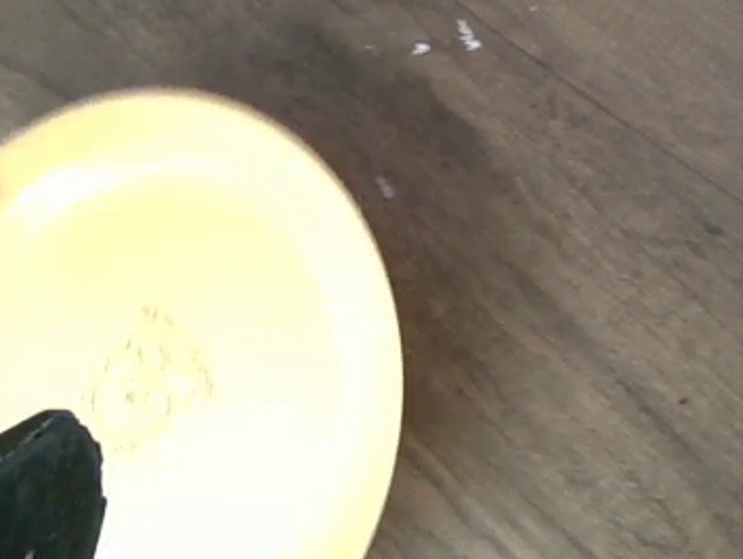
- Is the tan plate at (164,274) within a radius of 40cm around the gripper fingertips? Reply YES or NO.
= YES
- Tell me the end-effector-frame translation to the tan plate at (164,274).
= 11.0cm left, 8.8cm down, 17.7cm forward
